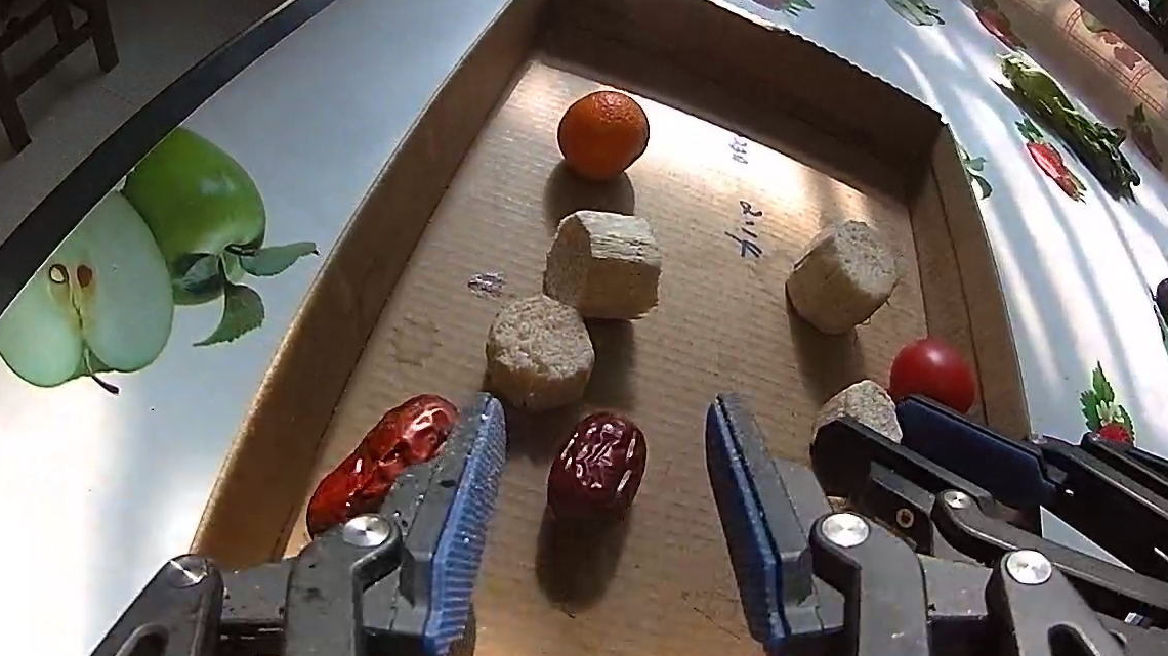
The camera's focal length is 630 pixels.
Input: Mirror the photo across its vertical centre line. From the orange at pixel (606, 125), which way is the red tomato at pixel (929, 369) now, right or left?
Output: Left.
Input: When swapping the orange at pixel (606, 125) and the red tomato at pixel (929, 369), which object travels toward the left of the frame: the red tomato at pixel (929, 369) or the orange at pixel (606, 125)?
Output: The red tomato.
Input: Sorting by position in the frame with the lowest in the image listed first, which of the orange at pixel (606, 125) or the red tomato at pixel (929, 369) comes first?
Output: The red tomato.
